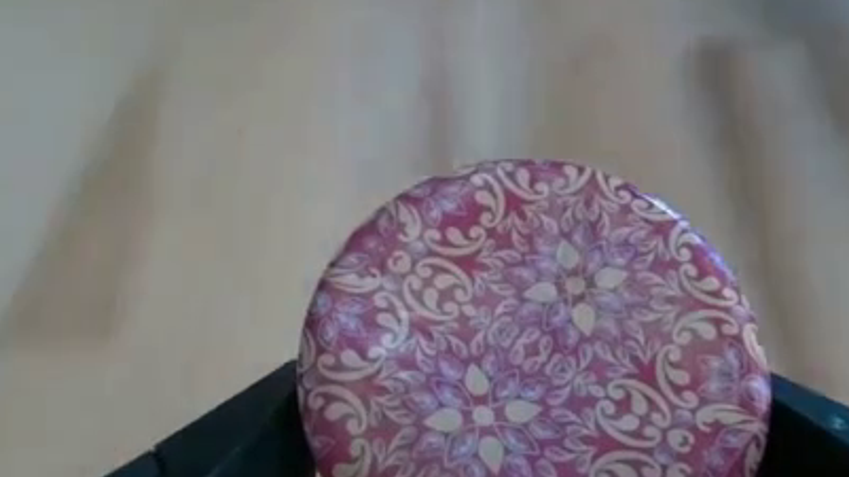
Question: Does the photo show a pink patterned holder?
Answer: yep

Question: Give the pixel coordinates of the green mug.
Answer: green mug not visible

